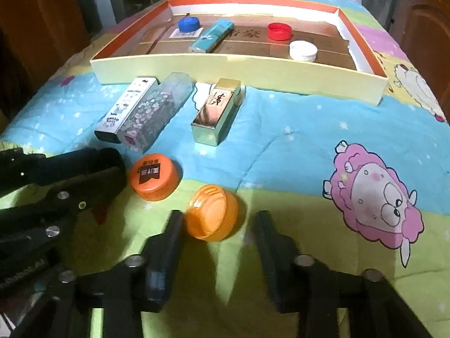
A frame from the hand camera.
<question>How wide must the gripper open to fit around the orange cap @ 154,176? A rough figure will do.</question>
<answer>1 inch.</answer>
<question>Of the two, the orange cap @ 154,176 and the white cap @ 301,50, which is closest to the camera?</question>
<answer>The orange cap.</answer>
